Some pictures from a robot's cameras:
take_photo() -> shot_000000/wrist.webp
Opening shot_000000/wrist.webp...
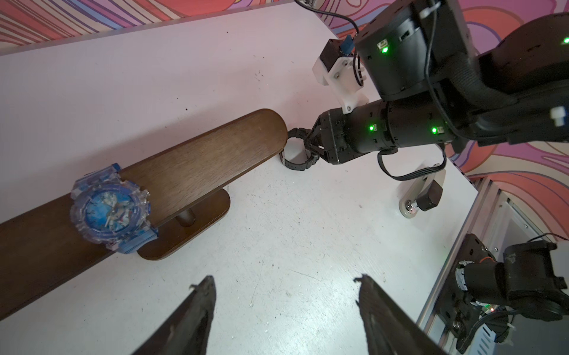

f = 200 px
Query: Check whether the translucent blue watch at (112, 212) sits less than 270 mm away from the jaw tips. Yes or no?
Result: yes
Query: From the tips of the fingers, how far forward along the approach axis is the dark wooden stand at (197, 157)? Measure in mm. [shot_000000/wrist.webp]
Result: 89
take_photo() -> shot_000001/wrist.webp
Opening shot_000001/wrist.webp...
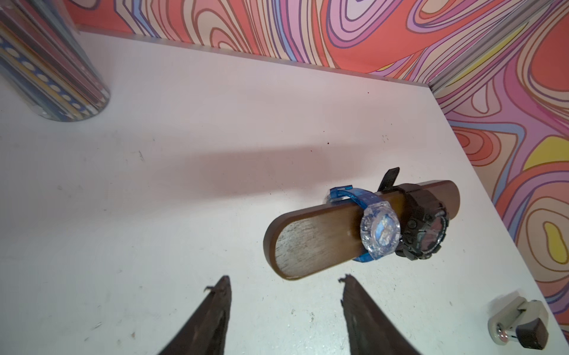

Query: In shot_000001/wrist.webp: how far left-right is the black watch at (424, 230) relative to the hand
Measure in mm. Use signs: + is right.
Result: 128
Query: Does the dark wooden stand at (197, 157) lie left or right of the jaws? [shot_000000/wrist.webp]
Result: left
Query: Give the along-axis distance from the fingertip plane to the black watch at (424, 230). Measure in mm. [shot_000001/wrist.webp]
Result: 79
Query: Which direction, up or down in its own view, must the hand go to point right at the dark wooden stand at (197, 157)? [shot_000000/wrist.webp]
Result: up
